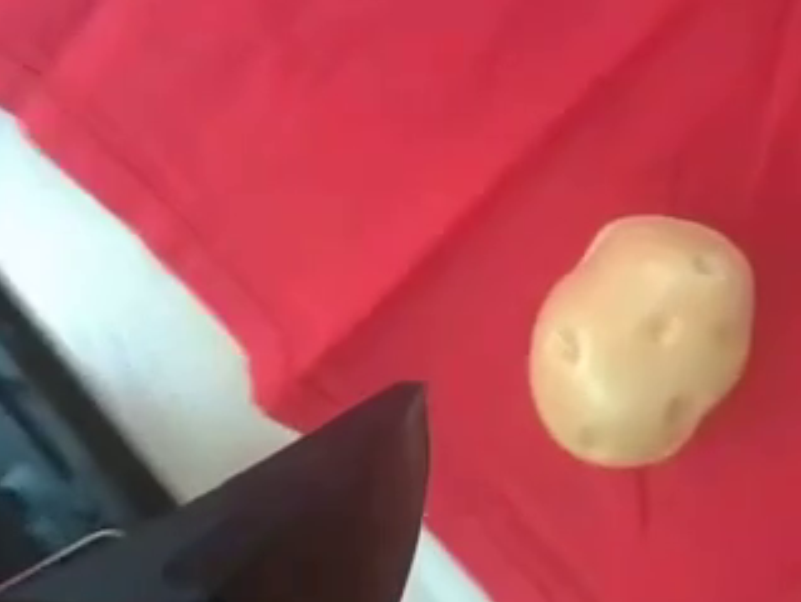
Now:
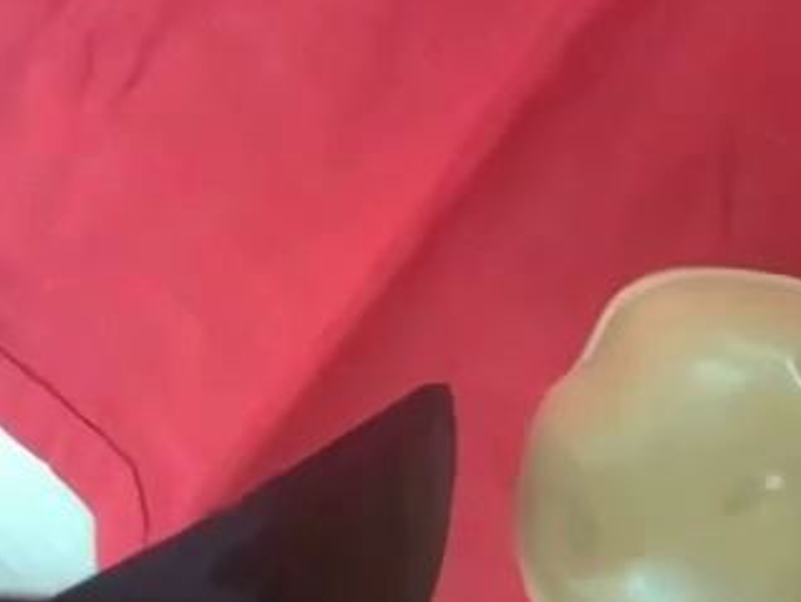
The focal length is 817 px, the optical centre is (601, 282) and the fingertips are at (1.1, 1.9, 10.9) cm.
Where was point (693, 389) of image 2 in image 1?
[634, 273]
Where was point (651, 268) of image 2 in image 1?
[623, 215]
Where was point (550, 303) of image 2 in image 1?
[563, 231]
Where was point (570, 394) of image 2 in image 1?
[569, 281]
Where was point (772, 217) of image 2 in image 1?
[700, 194]
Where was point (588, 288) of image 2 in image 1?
[587, 224]
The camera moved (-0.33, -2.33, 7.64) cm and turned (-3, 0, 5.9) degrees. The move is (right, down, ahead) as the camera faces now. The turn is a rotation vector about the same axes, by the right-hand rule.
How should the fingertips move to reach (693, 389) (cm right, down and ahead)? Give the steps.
In image 1: (634, 273)
Lens distortion: small
With the camera's turn undone = (634, 273) rotated by (3, 0, -5.9) degrees = (631, 227)
Disparity in y = 227 - 389 = -162 px
Pixels from centre = 227 - 282 = -55 px
Depth = (focal length * move down - pixels from centre * move ahead) / disparity = (817 * (-2.33) - (-55) * 7.64) / (-162) = (-1903.61 - (-420.2)) / (-162) = -1483.41 / (-162) = 9.2 cm
Right of the camera = (x - centre x) * depth / focal length = (693 - 601) * 9.2 / 817 = 1.0 cm
Down from the camera = (y - centre y) * depth / focal length = (389 - 282) * 9.2 / 817 = 1.2 cm
From the fingertips = (right, down, depth) - fingertips = (1.0, 1.2, 9.2) - (1.1, 1.9, 10.9) = (-0.1, -0.7, -1.7) cm
Would closing now pinch that exact spot? maybe
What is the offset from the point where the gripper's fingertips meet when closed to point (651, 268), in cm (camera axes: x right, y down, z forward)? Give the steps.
In image 1: (623, 215)
Lens distortion: small
With the camera's turn undone = (623, 215) rotated by (3, 0, -5.9) degrees = (614, 170)
Disparity in y = 170 - 268 = -98 px
Pixels from centre = 170 - 282 = -112 px
Depth = (focal length * move down - pixels from centre * move ahead) / disparity = (817 * (-2.33) - (-112) * 7.64) / (-98) = (-1903.61 - (-855.68)) / (-98) = -1047.93 / (-98) = 10.7 cm
Right of the camera = (x - centre x) * depth / focal length = (651 - 601) * 10.7 / 817 = 0.7 cm
Down from the camera = (y - centre y) * depth / focal length = (268 - 282) * 10.7 / 817 = -0.2 cm
From the fingertips = (right, down, depth) - fingertips = (0.7, -0.2, 10.7) - (1.1, 1.9, 10.9) = (-0.4, -2.1, -0.2) cm
Would closing now pinch that exact spot? no
